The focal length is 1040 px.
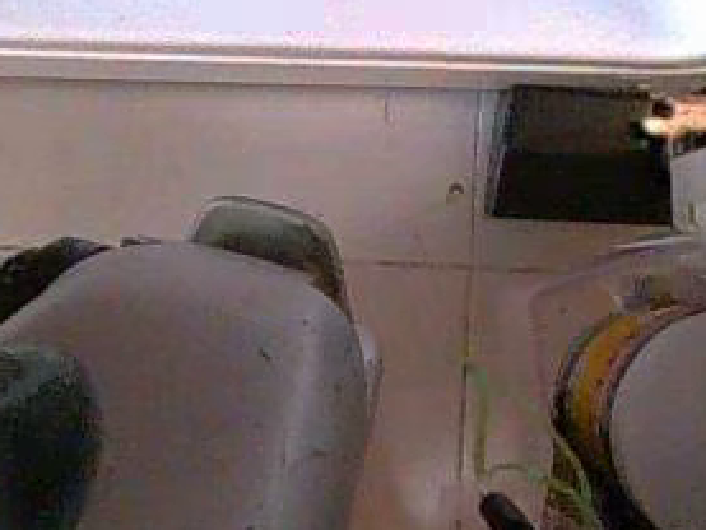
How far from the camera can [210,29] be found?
1.387 feet

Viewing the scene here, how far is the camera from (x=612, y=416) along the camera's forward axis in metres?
0.413

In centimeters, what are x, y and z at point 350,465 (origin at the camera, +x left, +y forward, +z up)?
(0.0, 17.0, -3.3)

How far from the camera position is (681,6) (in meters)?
0.407

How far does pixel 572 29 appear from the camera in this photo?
417 millimetres

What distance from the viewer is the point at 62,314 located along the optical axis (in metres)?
0.159

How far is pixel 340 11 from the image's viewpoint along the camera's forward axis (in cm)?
42.4

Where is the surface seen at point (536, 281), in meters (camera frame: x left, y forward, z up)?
(-0.101, 0.568, -0.009)

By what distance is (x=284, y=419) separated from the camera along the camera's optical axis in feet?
0.505

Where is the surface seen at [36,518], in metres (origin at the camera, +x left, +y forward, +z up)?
(0.027, 0.088, -0.022)

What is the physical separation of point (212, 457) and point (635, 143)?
0.405 metres

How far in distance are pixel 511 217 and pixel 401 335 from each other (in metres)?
0.089

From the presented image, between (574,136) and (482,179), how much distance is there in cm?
6.8

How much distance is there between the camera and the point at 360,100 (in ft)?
1.818

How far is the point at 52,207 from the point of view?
21.97 inches
